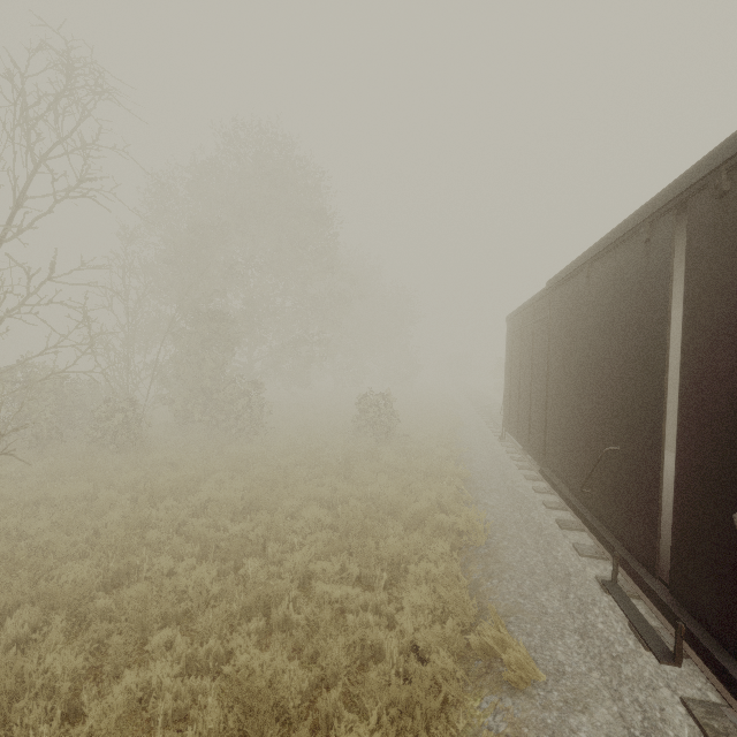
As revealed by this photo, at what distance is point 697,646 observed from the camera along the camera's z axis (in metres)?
2.66

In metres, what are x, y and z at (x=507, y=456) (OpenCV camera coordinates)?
(4.83, 3.07, 12.84)

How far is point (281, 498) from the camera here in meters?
9.11

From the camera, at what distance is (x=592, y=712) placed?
3.57 meters

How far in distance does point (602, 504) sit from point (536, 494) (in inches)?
196

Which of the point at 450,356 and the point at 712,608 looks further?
the point at 450,356

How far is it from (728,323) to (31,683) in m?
7.07

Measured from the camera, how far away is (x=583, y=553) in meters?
6.20

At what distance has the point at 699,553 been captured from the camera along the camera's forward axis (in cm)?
284

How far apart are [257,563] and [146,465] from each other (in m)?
7.26

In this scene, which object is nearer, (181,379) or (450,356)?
(181,379)

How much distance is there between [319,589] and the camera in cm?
554

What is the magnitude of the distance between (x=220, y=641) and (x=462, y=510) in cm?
553

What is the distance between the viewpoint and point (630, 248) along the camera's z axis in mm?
4086

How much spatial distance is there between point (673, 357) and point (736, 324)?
307 inches

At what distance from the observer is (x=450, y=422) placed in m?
19.4

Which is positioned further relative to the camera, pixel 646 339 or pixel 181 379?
pixel 181 379

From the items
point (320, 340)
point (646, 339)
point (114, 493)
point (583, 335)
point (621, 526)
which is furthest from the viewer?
point (320, 340)

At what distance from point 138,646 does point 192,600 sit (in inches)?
29.5

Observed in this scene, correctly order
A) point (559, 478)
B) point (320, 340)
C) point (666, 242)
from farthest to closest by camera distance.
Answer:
1. point (320, 340)
2. point (559, 478)
3. point (666, 242)
